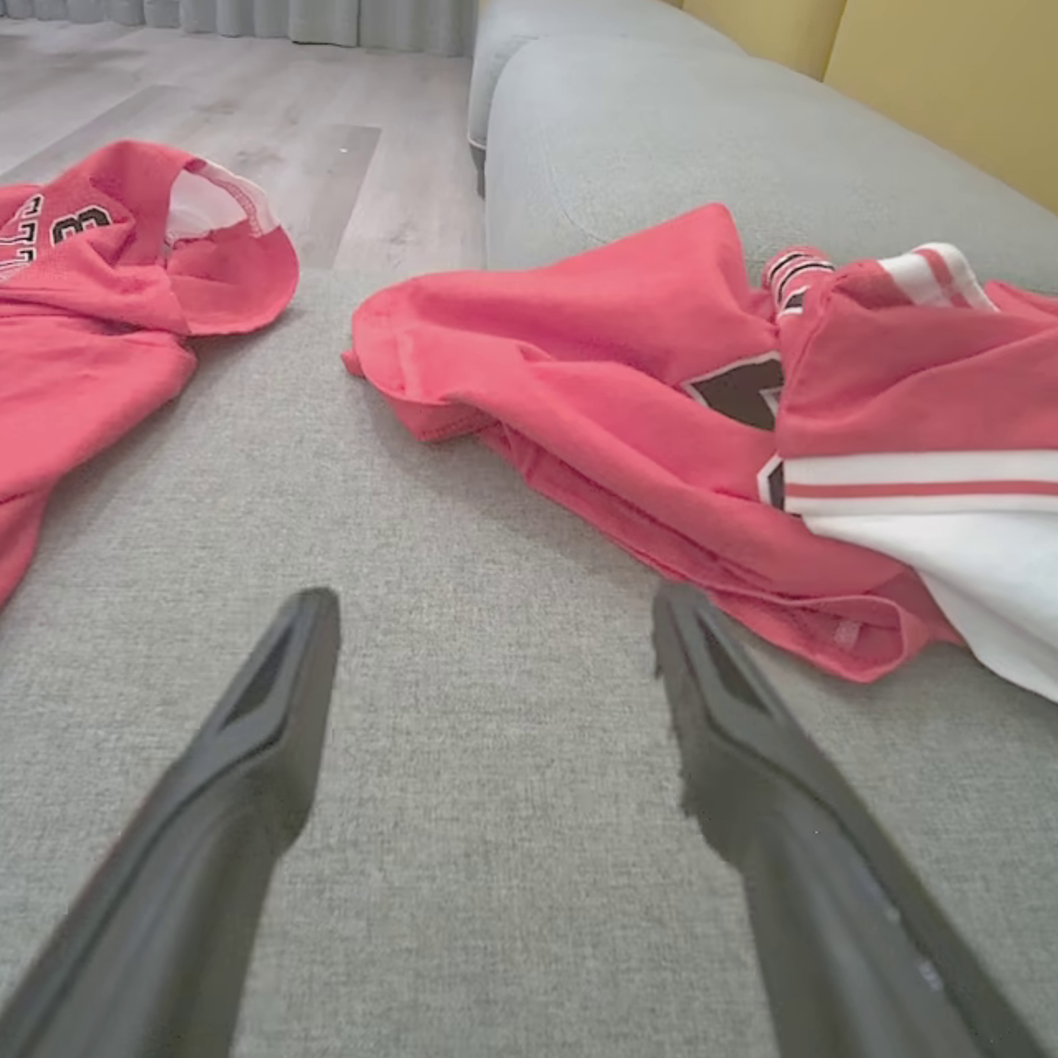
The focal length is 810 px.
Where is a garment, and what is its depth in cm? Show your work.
Pixel: (855, 443)
Edges: (781, 645), (958, 253)
Size in pixels = √((958 - 781)² + (645 - 253)²) = 430 px
Actual size ≈ 11.4 cm
Distance from the camera = focal length × actual size / size in pixels = 810 × 11.4 / 430 = 21.5 cm
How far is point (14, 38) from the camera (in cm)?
286.7
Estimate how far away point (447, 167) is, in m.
1.985
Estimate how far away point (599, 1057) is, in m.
0.156
